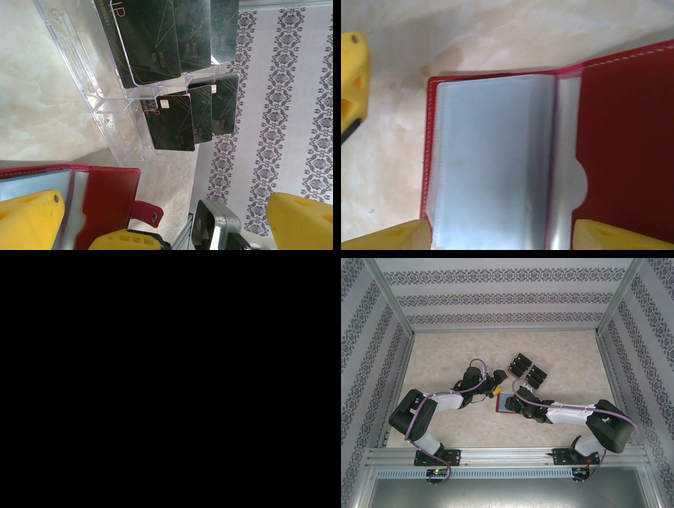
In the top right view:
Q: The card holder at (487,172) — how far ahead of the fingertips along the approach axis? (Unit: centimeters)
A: Roughly 3.9 centimeters.
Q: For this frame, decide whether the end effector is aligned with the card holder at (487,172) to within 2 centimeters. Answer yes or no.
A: yes
